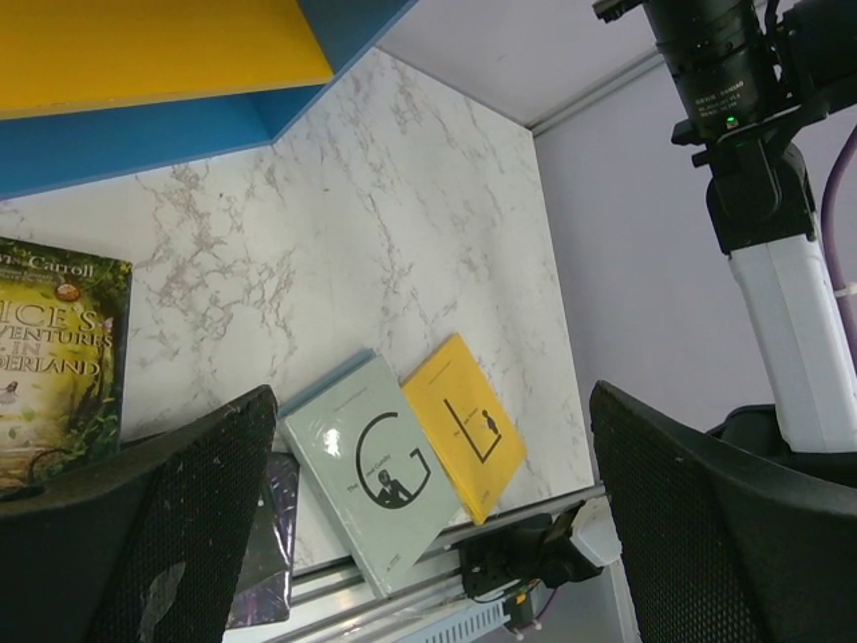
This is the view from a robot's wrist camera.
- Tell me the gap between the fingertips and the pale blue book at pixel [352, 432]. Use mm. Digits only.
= 434
